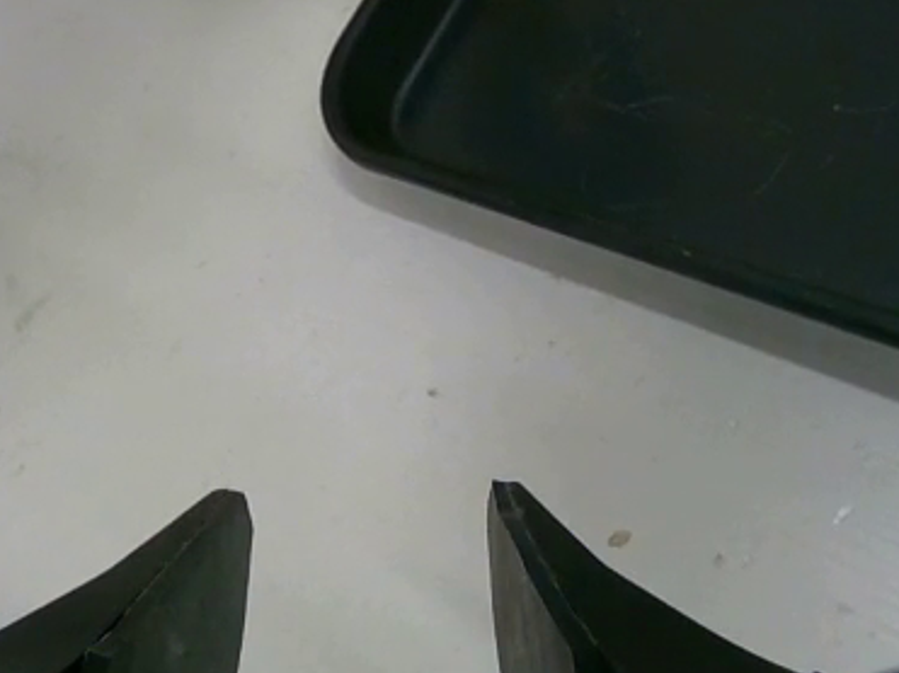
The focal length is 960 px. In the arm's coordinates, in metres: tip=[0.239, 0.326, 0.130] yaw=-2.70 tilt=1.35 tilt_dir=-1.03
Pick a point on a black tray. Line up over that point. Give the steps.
Black tray: pixel (822, 54)
Where the gripper would land: (575, 632)
Error right in the picture ≈ 0.088 m
Error up in the picture ≈ 0.147 m
Picture right, in the arm's axes = (cos(yaw), sin(yaw)) = (cos(-2.70), sin(-2.70)) = (-0.904, -0.427)
Picture up, in the arm's axes = (-sin(yaw), cos(yaw)) = (0.427, -0.904)
Move = error right × picture right + error up × picture up = 0.088 × (-0.904, -0.427) + 0.147 × (0.427, -0.904) = (-0.017, -0.170) m
New position = tip + move = (0.239, 0.326) + (-0.017, -0.170) = (0.222, 0.156) m
Length of the move = √((-0.017)² + (-0.170)²) = 0.171 m
Lined up to begin with (within 0.02 m)? 0.171 ≥ 0.02, so no
